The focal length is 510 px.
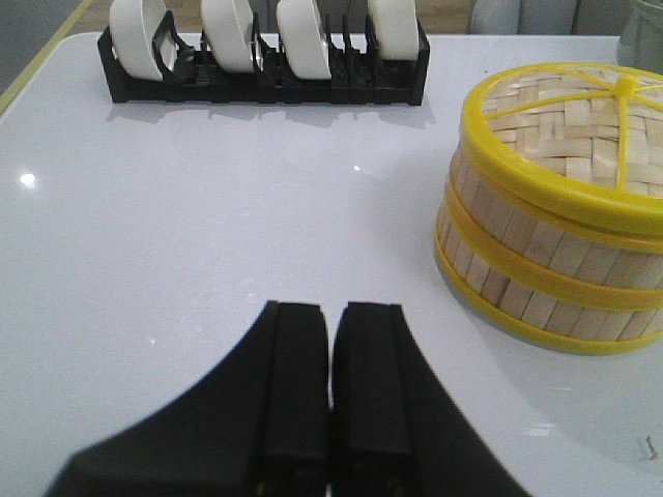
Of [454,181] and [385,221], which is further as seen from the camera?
[385,221]

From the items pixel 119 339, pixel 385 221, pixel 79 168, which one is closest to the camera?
pixel 119 339

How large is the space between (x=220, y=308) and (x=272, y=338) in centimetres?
33.7

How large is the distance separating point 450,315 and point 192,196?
0.929 ft

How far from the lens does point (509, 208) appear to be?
36.0 centimetres

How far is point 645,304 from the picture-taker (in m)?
0.360

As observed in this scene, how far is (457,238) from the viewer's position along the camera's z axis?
16.68 inches

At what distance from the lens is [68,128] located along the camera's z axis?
60.7 centimetres

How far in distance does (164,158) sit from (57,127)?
14.8cm

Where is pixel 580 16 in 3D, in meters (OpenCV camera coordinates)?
(0.484, -0.408, 0.998)

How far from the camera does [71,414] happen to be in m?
0.350

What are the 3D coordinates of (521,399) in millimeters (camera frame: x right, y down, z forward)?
(137, 126, 371)

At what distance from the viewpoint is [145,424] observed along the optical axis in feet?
0.229

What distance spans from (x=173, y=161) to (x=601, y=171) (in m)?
0.426

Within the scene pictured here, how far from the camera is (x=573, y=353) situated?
0.400 meters

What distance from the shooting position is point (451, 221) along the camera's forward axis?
1.421 feet

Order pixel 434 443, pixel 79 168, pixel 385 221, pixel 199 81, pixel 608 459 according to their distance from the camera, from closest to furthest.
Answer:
pixel 434 443
pixel 608 459
pixel 385 221
pixel 79 168
pixel 199 81

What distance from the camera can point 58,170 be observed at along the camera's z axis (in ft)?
1.798

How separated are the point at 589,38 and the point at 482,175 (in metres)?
0.654

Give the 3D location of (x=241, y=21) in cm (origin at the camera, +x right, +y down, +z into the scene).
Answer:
(-11.3, -25.5, 63.7)

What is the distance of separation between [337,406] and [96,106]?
0.662 metres

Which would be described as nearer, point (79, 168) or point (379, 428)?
point (379, 428)
